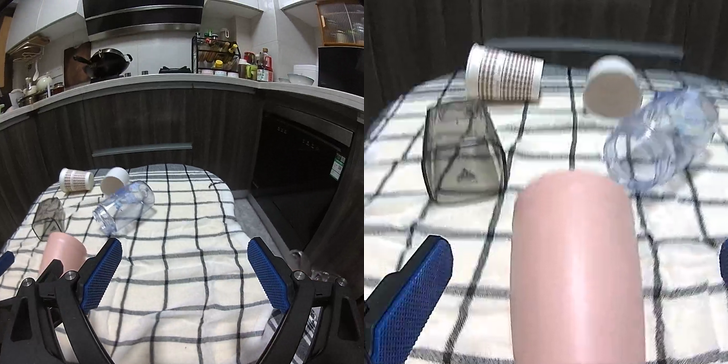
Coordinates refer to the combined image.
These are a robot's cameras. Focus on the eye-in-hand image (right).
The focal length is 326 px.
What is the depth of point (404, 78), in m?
0.910
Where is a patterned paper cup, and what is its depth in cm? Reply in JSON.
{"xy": [506, 75], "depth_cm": 38.5}
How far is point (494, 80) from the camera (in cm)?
38.3
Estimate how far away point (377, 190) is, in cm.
25.2
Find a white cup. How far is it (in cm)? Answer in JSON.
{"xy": [614, 86], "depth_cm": 35.8}
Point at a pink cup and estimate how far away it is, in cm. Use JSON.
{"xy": [577, 278], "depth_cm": 12.3}
